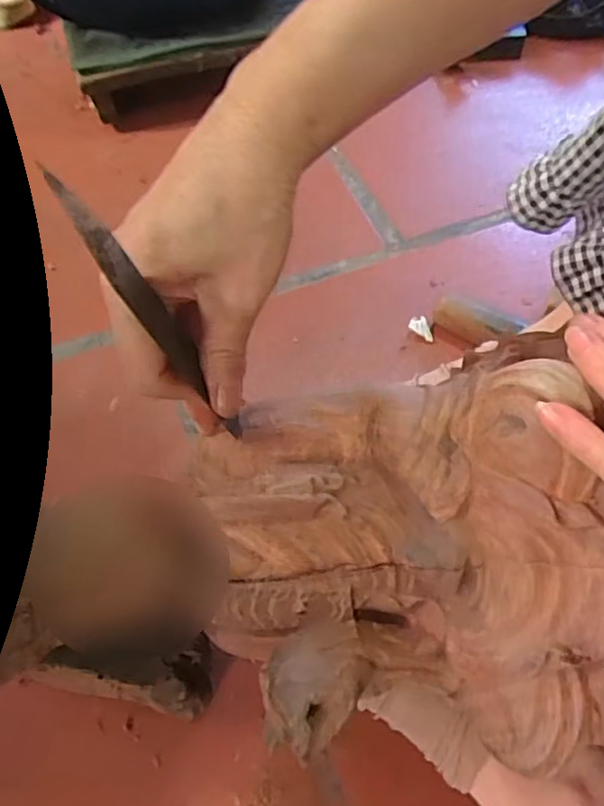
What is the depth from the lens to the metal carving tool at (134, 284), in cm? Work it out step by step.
Edges: (38, 164), (208, 396)
Real size across the view ≈ 11.2 cm
Size in the image = √((208 - 38)² + (396 - 164)²) = 288 px
Focal length ≈ 620 px
Depth = focal length · real size / size in the image = 620 · 11.2 / 288 = 24.1 cm
